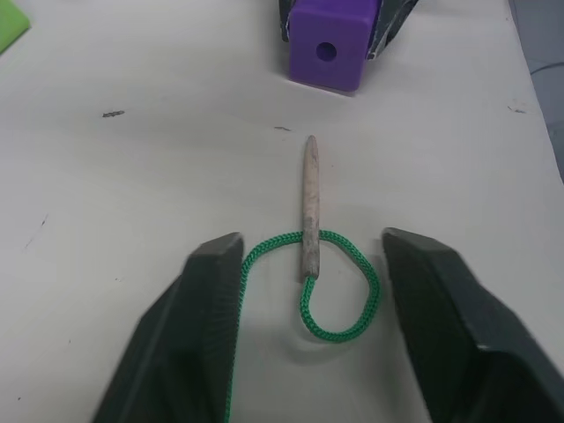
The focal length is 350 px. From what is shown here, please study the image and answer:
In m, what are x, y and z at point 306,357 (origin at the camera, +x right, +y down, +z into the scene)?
(0.006, 0.038, 0.089)

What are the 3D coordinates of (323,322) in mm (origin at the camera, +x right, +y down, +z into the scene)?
(11, 31, 94)

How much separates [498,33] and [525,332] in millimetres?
158

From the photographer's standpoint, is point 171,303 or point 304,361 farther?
point 304,361

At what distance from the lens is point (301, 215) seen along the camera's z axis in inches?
4.31

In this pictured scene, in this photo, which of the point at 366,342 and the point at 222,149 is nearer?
the point at 366,342

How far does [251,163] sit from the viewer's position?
121 millimetres

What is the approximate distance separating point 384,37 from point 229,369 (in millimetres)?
116

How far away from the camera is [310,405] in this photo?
8.3cm

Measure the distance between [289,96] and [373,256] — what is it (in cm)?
7.2

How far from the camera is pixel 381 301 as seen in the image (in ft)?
0.31

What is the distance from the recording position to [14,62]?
0.15m

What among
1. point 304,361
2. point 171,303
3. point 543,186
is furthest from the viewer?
point 543,186

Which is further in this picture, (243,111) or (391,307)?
(243,111)

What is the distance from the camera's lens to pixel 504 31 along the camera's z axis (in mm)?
164

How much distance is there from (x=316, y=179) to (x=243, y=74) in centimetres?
6.1

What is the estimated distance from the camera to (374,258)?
10.2 cm

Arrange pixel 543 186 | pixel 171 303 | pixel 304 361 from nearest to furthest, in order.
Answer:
pixel 171 303 < pixel 304 361 < pixel 543 186

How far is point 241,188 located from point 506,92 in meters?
0.12

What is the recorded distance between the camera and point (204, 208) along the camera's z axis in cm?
11.1

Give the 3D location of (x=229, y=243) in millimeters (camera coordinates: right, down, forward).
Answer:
(-12, 8, 80)

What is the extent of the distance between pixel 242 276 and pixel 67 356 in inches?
1.89

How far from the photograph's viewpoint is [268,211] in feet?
0.36
